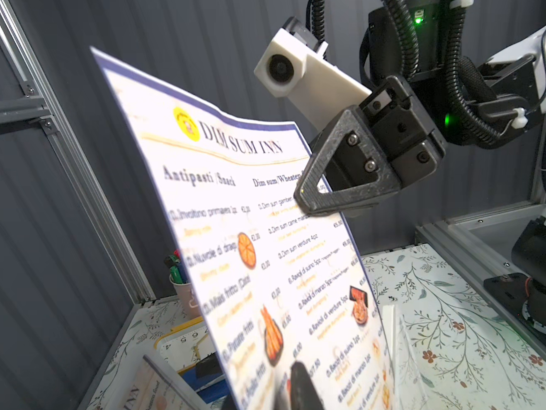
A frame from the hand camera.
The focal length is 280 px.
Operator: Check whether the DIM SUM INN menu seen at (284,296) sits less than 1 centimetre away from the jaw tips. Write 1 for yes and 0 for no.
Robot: 0
